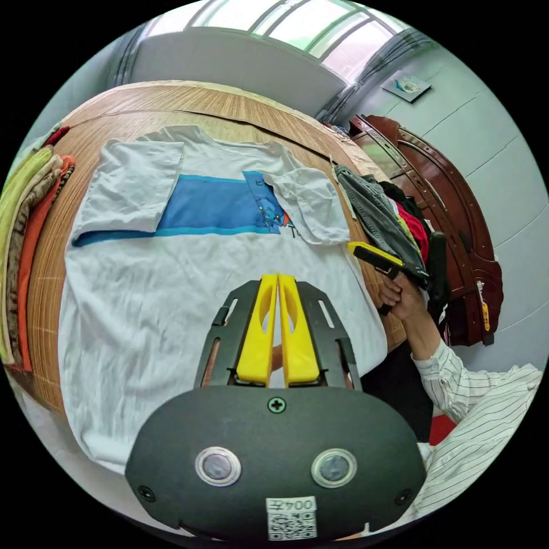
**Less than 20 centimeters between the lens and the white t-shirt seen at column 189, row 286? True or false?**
false

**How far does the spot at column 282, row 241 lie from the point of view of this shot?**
~39.7 centimeters

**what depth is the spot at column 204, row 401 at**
~4.6 centimeters

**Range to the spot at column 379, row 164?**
~140.6 centimeters

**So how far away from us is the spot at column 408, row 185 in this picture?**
~116.9 centimeters

